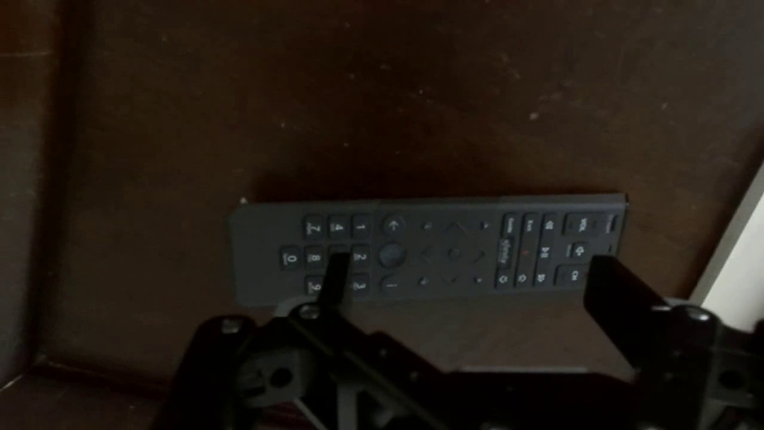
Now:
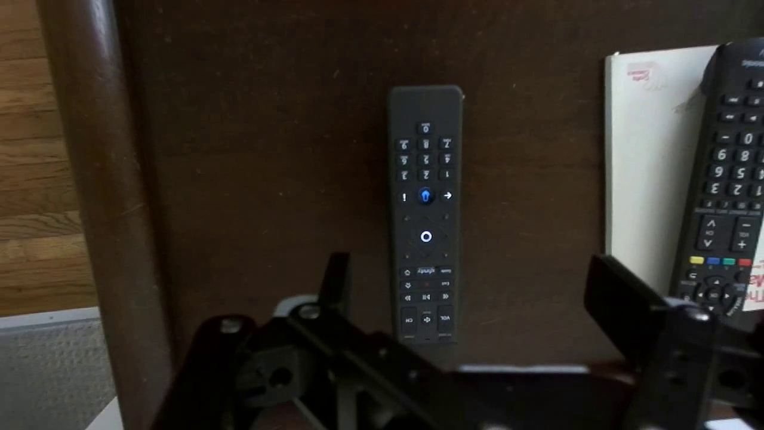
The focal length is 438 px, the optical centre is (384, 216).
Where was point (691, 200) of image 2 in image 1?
out of view
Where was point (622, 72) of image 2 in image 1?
out of view
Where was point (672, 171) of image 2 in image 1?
out of view
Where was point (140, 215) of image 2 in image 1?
[39, 71]
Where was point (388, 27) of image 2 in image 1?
out of view
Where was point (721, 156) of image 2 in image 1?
out of view
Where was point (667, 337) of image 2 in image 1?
on the gripper
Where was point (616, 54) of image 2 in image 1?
out of view
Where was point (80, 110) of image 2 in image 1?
out of view
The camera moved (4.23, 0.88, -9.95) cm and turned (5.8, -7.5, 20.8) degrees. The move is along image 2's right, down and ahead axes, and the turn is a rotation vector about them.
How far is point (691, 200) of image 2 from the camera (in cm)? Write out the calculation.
In image 1: out of view, so can't triangulate
Depth by eye ≈ 27.9 cm
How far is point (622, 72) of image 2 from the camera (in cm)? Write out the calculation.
In image 1: out of view, so can't triangulate
Depth by eye ≈ 28.2 cm
